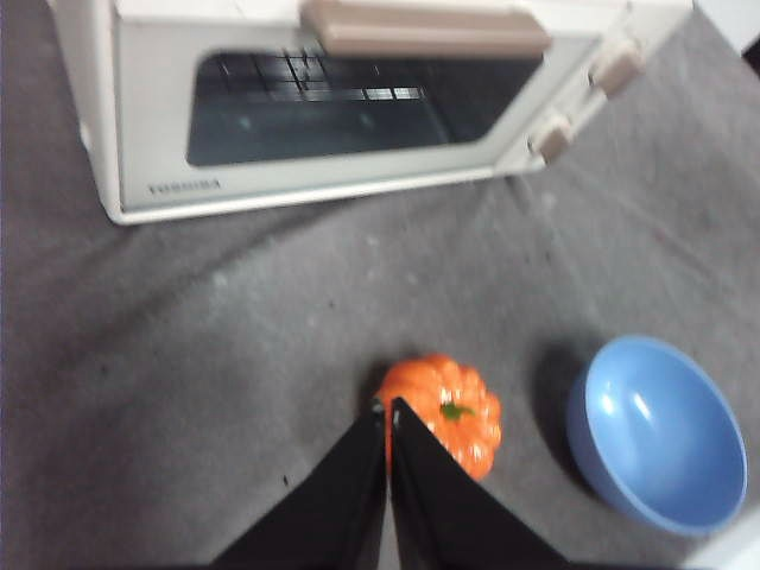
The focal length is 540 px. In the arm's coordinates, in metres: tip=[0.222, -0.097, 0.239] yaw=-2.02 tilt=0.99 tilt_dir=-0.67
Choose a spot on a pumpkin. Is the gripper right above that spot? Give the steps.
Pumpkin: pixel (444, 391)
Going straight down, the gripper lands at: (263, 557)
Offset right in the image ≈ 0.093 m
Offset up in the image ≈ 0.089 m
Image right, in the arm's axes = (cos(yaw), sin(yaw)) = (cos(-2.02), sin(-2.02)) = (-0.434, -0.901)
Image up, in the arm's axes = (-sin(yaw), cos(yaw)) = (0.901, -0.434)
Move = offset right × image right + offset up × image up = 0.093 × (-0.434, -0.901) + 0.089 × (0.901, -0.434) = (0.040, -0.122) m
Target = tip + move = (0.222, -0.097) + (0.040, -0.122) = (0.262, -0.219) m
Length of the move = √(0.040² + (-0.122)²) = 0.128 m
Lined up (within 0.02 m)? 0.128 ≥ 0.02, so no
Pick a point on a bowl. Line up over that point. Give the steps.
Bowl: pixel (653, 430)
Going straight down, the gripper lands at: (263, 557)
Offset right in the image ≈ 0.294 m
Offset up in the image ≈ 0.101 m
Image right, in the arm's axes = (cos(yaw), sin(yaw)) = (cos(-2.02), sin(-2.02)) = (-0.434, -0.901)
Image up, in the arm's axes = (-sin(yaw), cos(yaw)) = (0.901, -0.434)
Move = offset right × image right + offset up × image up = 0.294 × (-0.434, -0.901) + 0.101 × (0.901, -0.434) = (-0.037, -0.309) m
Target = tip + move = (0.222, -0.097) + (-0.037, -0.309) = (0.185, -0.406) m
Length of the move = √((-0.037)² + (-0.309)²) = 0.311 m
Lined up already (within 0.02 m)? 0.311 ≥ 0.02, so no
